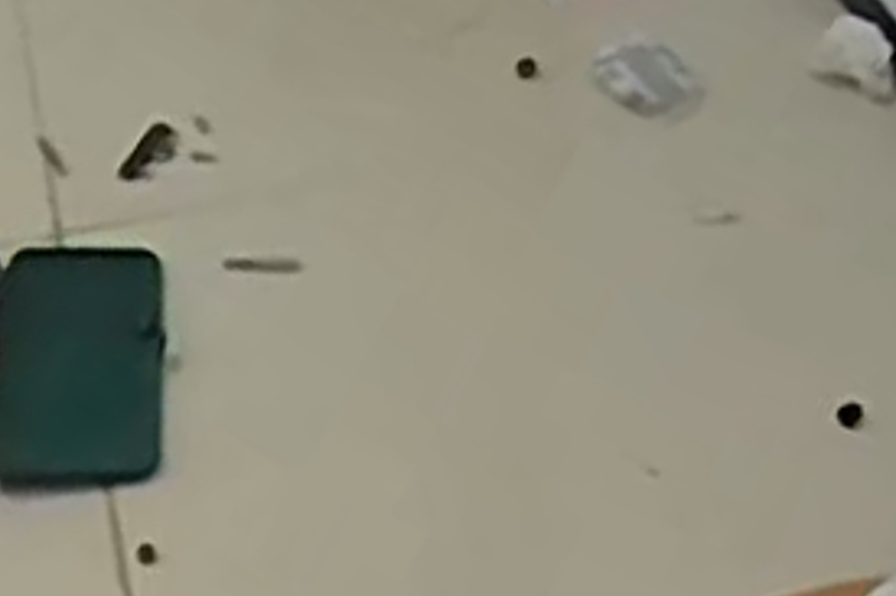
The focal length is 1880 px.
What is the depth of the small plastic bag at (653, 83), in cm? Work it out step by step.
Endpoints: (593, 78), (698, 78)
Actual size ~ 9.8 cm
Size in pixels = 698 - 593 = 105 px
Depth = focal length * actual size / size in pixels = 1880 * 9.8 / 105 = 175.5 cm
